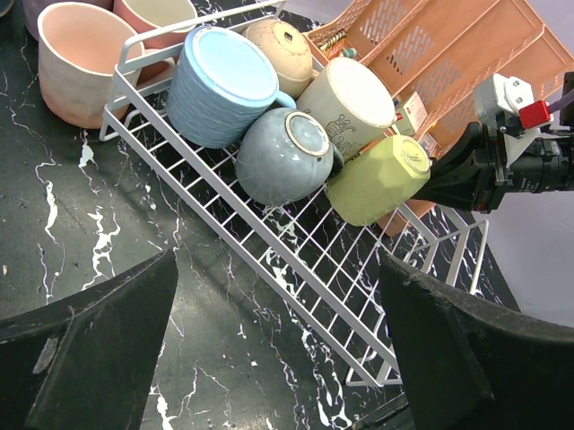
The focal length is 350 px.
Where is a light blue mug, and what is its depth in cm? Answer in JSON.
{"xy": [226, 82], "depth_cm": 32.4}
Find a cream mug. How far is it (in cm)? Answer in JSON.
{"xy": [82, 36], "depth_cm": 34.4}
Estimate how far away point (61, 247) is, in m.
0.314
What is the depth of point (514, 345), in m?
0.062
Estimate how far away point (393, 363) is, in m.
0.321
